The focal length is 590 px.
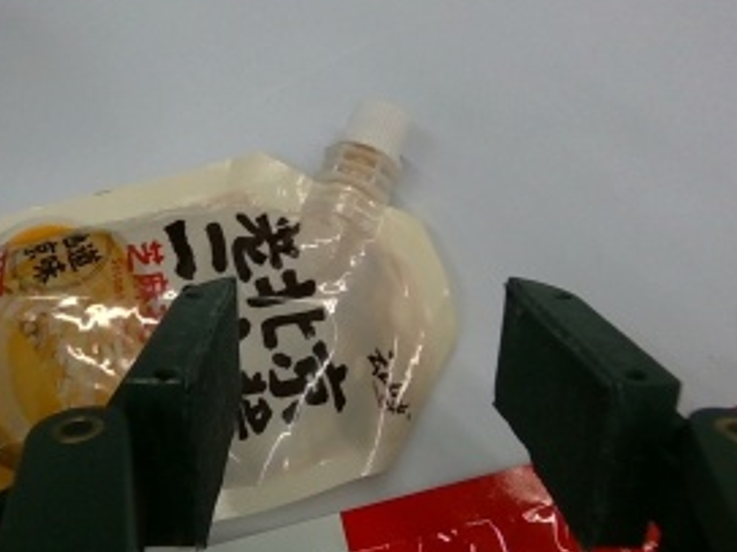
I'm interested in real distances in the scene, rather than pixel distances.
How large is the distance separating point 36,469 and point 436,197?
0.136 metres

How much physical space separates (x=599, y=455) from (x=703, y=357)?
0.332 ft

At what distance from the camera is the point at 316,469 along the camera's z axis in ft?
0.436

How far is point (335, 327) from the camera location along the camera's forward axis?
0.146 m

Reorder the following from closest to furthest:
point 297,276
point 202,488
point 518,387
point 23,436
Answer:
point 202,488 → point 518,387 → point 23,436 → point 297,276

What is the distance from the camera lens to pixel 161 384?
6.7 centimetres

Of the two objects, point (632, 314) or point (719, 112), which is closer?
point (632, 314)

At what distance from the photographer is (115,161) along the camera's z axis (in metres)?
0.173

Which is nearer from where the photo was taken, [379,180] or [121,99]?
[379,180]

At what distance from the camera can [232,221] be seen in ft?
0.510

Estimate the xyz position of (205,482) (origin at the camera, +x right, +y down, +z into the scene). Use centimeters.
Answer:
(-2.0, 2.6, 7.2)

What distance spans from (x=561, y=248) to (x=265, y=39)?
0.119m

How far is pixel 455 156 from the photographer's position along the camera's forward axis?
0.182m

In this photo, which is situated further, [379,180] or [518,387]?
[379,180]

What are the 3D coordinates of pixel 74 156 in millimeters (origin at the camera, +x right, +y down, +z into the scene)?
(-89, -37, 173)

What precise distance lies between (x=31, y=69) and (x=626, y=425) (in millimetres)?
203

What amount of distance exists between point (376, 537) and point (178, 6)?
0.606 feet

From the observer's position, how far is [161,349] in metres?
0.075

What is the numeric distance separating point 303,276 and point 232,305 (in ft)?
0.188

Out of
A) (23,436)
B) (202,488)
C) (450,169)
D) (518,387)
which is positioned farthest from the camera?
(450,169)

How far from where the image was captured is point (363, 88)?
19.3cm

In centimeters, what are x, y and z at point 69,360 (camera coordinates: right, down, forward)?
(-6.7, 1.9, 12.6)

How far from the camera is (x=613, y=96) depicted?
0.645 ft
